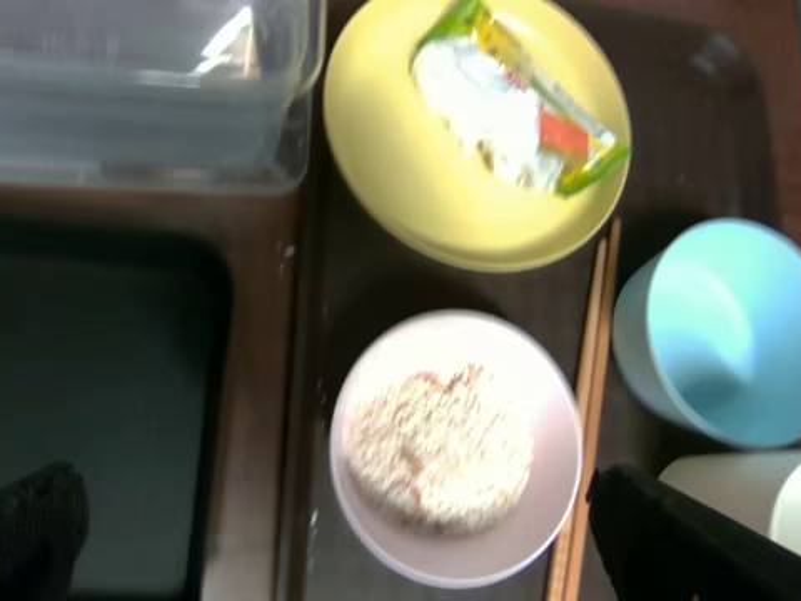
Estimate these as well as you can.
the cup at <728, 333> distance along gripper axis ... 0.216 m
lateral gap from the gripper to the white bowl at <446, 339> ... right 0.054 m
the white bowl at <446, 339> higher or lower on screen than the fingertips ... higher
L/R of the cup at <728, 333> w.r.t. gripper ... right
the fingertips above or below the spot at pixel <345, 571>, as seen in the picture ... above
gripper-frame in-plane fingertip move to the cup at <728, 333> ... right 0.238 m, then down 0.089 m
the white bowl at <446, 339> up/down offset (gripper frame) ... down 0.064 m
